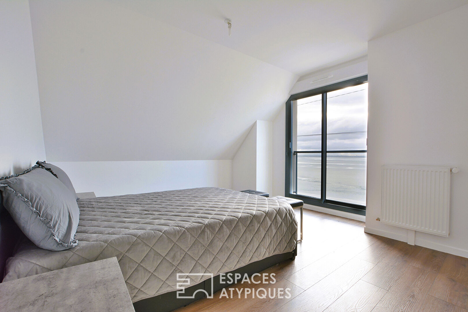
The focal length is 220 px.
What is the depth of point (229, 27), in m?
2.467
